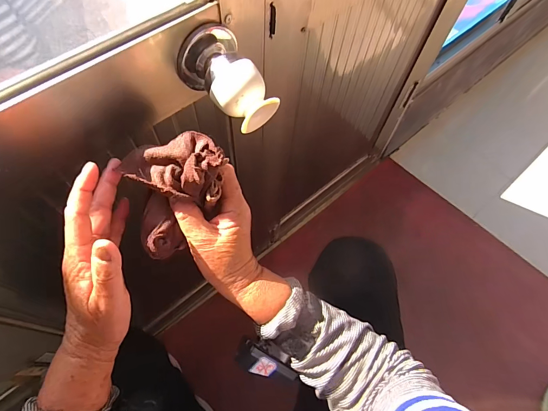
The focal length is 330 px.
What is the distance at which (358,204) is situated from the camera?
1132 mm

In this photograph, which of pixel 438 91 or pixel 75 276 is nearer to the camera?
pixel 75 276

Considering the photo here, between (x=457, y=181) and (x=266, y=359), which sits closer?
(x=266, y=359)

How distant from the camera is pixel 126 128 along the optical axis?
37.0cm

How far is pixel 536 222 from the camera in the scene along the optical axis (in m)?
1.338

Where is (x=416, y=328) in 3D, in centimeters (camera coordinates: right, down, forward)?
(44.4, 38.7, 107.1)

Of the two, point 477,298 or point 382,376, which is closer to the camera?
point 382,376

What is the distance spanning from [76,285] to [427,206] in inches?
42.95

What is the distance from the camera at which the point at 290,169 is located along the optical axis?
31.42 inches

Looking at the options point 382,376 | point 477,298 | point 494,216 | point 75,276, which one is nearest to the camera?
point 75,276

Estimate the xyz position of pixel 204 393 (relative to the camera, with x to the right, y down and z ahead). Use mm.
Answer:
(-193, 517, 893)

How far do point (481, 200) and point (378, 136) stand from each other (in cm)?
65.5

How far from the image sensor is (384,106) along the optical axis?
924 mm

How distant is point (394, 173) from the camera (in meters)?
1.190

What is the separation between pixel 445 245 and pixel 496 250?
0.156 meters

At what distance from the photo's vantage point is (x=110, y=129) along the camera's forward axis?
361mm

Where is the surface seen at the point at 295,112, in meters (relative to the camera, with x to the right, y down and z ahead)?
(0.037, -0.169, 0.602)

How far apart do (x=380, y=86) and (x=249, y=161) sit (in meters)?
0.431

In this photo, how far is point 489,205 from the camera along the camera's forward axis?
1411 mm

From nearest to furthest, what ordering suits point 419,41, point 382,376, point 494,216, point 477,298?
1. point 382,376
2. point 419,41
3. point 477,298
4. point 494,216

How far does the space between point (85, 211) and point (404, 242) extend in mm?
1003

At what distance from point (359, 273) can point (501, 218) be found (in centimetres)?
115.2

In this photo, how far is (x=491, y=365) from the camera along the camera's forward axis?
1.000m
